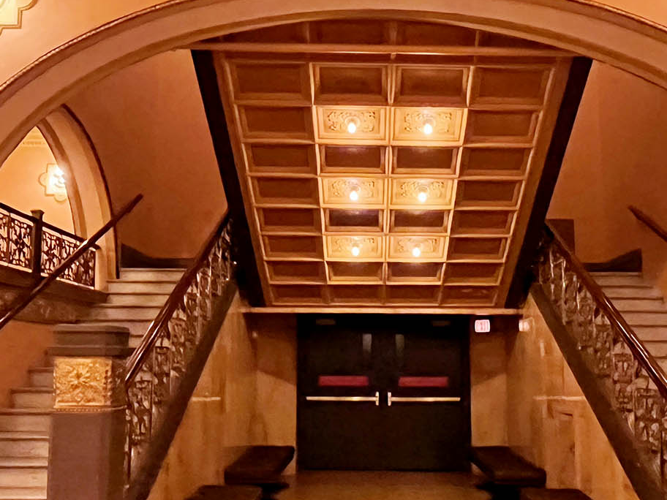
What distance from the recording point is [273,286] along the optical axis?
7.38 m

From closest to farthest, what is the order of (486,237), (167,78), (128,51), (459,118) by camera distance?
(128,51)
(459,118)
(486,237)
(167,78)

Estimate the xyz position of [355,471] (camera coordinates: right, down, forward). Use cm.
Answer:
(28, 276, 862)

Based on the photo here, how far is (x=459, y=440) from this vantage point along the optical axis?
28.3 ft

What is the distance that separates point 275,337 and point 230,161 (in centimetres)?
346

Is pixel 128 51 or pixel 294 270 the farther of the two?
pixel 294 270

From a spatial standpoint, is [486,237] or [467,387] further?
[467,387]

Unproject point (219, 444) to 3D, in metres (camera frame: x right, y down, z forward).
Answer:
(-1.03, 1.78, 6.38)

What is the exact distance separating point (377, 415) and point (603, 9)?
582 centimetres

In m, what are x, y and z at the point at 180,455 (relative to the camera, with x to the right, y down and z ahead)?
(-1.09, 1.48, 5.03)

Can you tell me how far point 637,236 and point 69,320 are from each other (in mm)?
5956

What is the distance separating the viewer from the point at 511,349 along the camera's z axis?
27.3 ft

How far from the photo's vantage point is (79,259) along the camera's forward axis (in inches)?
274

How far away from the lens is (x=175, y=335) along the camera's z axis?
5180 mm

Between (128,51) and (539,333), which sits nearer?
(128,51)

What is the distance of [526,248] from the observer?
6.56 metres

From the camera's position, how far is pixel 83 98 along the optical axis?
783 centimetres

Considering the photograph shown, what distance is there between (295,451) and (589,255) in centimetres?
430

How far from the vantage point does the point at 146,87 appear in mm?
8135

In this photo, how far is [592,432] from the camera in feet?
17.1

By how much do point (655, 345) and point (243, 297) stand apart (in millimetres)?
4072

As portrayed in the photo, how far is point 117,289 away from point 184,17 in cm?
368

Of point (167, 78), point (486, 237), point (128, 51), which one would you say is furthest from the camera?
point (167, 78)
